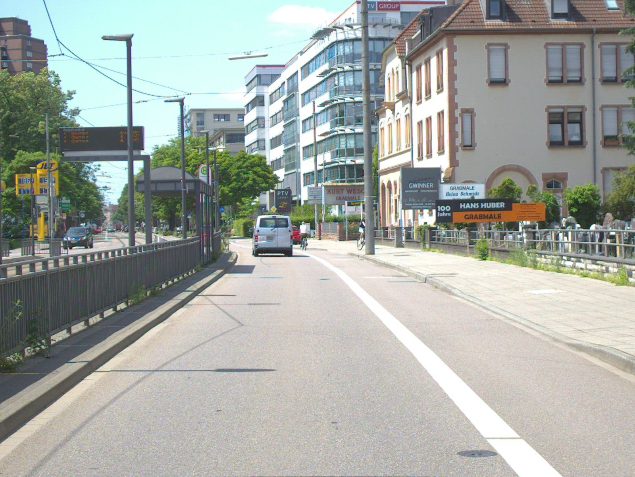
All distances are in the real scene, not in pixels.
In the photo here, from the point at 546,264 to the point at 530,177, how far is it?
3714cm

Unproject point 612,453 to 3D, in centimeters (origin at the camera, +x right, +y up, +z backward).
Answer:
(191, -138, -878)

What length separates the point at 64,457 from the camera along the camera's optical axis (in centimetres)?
844

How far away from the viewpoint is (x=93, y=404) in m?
11.0

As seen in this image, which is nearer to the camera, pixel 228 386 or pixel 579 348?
pixel 228 386

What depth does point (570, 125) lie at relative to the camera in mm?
74687

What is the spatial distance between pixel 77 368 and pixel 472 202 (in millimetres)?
49568

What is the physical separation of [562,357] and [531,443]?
21.3ft

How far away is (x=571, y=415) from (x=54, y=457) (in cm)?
420

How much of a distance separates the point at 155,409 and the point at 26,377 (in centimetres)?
186

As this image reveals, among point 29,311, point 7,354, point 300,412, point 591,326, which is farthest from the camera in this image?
point 591,326

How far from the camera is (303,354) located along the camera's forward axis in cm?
1556

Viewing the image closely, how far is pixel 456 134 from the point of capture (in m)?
72.9

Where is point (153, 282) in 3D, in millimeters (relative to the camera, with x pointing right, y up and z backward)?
(-2931, -779, -24377)

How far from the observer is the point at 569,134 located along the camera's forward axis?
72.6m

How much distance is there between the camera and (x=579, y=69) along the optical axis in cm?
7236

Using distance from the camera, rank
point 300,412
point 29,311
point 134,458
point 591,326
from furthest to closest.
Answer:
point 591,326, point 29,311, point 300,412, point 134,458

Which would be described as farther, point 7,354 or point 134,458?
point 7,354

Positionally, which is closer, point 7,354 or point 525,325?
point 7,354

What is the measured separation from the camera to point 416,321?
21507 millimetres

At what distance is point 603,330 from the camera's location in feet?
60.4

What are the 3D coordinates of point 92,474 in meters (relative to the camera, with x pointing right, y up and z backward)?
(-1.31, -1.36, -7.92)

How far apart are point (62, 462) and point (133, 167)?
18922 millimetres
